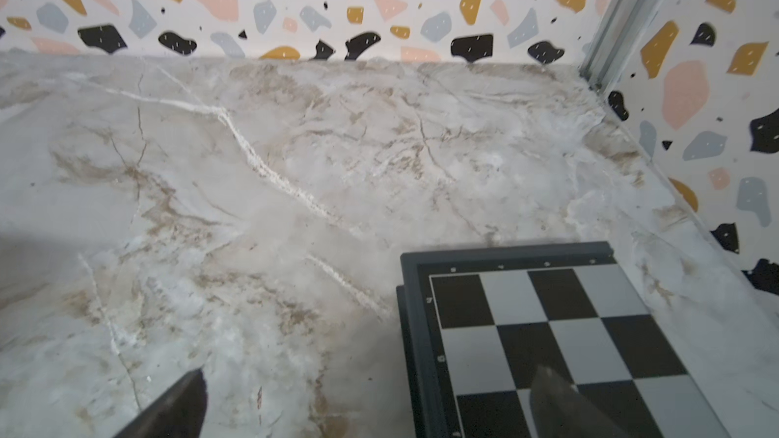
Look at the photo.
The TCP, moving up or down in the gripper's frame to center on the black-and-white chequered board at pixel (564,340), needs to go 38 mm down.
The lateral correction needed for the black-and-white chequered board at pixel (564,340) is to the right.
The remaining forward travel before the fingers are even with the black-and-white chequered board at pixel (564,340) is 52 mm.
